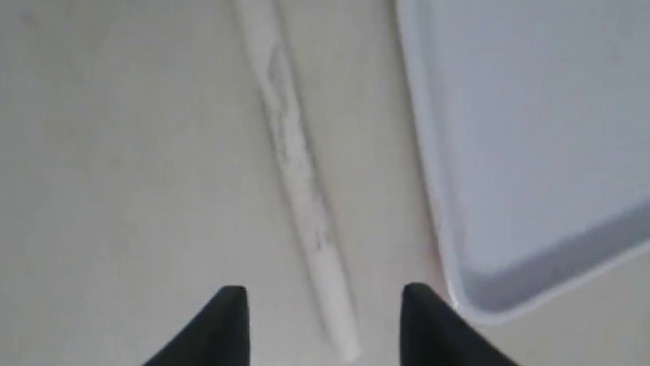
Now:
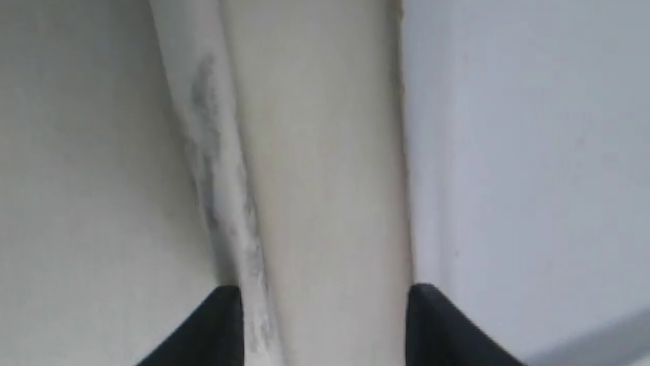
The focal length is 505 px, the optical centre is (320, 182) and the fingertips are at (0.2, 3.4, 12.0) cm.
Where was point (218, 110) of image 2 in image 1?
[283, 82]
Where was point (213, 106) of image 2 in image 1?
[280, 79]
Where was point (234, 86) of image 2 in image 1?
[292, 64]
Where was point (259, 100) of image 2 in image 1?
[308, 72]
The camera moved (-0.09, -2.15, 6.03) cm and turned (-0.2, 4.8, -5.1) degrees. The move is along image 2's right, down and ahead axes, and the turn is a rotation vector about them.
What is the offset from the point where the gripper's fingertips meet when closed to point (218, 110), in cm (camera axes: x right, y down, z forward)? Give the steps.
In image 1: (283, 82)
Lens distortion: small
Corrected for the turn = (283, 82) rotated by (0.2, -4.8, 5.1) degrees = (249, 74)
Shift in y = 74 − 110 = -36 px
Pixels from centre = 74 − 182 = -108 px
Depth = (focal length × move down − pixels from centre × move ahead) ÷ shift = (505 × (-2.15) − (-108) × 6.03) ÷ (-36) = (-1085.75 − (-651.24)) ÷ (-36) = -434.51 ÷ (-36) = 12.1 cm
Right of the camera = (x − centre x) × depth ÷ focal length = (218 − 320) × 12.1 ÷ 505 = -2.4 cm
Down from the camera = (y − centre y) × depth ÷ focal length = (110 − 182) × 12.1 ÷ 505 = -1.7 cm
Offset = (right, down, depth) − fingertips = (-2.4, -1.7, 12.1) − (0.2, 3.4, 12.0) = (-2.6, -5.1, 0.1) cm
Would the fingertips close on that exact spot? no
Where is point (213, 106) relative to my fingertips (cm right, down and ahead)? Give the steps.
In image 1: (280, 79)
Lens distortion: small
Corrected for the turn = (280, 79) rotated by (0.2, -4.8, 5.1) degrees = (247, 71)
Shift in y = 71 − 106 = -35 px
Pixels from centre = 71 − 182 = -111 px
Depth = (focal length × move down − pixels from centre × move ahead) ÷ shift = (505 × (-2.15) − (-111) × 6.03) ÷ (-35) = (-1085.75 − (-669.33)) ÷ (-35) = -416.42 ÷ (-35) = 11.9 cm
Right of the camera = (x − centre x) × depth ÷ focal length = (213 − 320) × 11.9 ÷ 505 = -2.5 cm
Down from the camera = (y − centre y) × depth ÷ focal length = (106 − 182) × 11.9 ÷ 505 = -1.8 cm
Offset = (right, down, depth) − fingertips = (-2.5, -1.8, 11.9) − (0.2, 3.4, 12.0) = (-2.7, -5.2, -0.1) cm
Would the fingertips close on that exact spot? no
